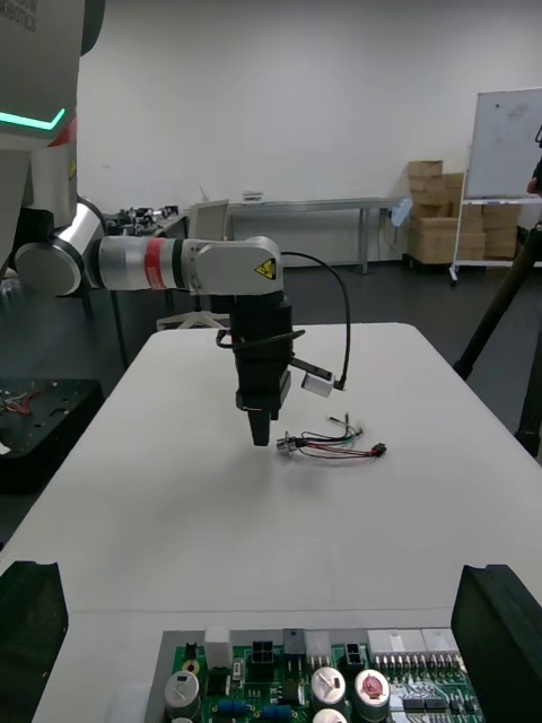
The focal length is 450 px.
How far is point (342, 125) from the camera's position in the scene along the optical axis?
4.681m

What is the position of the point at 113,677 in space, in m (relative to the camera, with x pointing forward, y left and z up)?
(0.380, 0.131, -0.272)

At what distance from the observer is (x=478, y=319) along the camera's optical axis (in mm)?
3576

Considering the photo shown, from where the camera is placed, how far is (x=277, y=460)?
26.53 inches

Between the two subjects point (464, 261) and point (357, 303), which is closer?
point (357, 303)

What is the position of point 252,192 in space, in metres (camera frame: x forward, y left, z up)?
(4.974, 0.139, 1.911)

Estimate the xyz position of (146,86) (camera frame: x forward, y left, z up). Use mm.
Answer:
(4593, 1238, 2890)

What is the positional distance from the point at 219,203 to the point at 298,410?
8.539 feet

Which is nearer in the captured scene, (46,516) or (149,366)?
(46,516)

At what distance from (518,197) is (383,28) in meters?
2.153

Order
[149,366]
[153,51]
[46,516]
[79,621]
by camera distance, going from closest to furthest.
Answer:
[79,621] < [46,516] < [149,366] < [153,51]

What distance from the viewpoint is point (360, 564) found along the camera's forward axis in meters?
0.486

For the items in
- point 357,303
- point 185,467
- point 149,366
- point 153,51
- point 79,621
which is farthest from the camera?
point 153,51

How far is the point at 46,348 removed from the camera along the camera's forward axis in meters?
3.121

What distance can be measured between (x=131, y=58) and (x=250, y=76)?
1229 mm

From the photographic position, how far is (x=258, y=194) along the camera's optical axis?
4.973 meters

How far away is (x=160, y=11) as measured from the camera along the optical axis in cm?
435.6

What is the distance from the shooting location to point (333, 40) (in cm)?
439.9

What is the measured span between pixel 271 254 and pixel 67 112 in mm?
272

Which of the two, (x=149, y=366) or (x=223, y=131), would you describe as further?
(x=223, y=131)

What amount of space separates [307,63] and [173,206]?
2.008 m

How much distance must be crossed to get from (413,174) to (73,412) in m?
4.391

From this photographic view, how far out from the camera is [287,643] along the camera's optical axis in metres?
0.252
